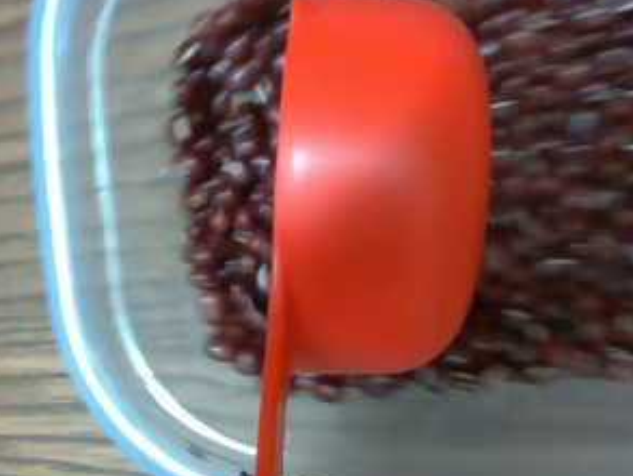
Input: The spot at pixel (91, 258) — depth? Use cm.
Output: I'd say 11.7 centimeters.
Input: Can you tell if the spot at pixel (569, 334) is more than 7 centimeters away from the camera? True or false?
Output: true
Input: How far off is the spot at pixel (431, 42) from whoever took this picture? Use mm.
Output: The depth is 102 millimeters.
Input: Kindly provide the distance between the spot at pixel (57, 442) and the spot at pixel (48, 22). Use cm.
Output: Estimated: 12.6 centimeters.
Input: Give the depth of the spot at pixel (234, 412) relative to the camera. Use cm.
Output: Somewhere near 18.6 centimeters.
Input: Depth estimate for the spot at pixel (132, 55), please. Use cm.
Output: 19.0 centimeters, roughly.
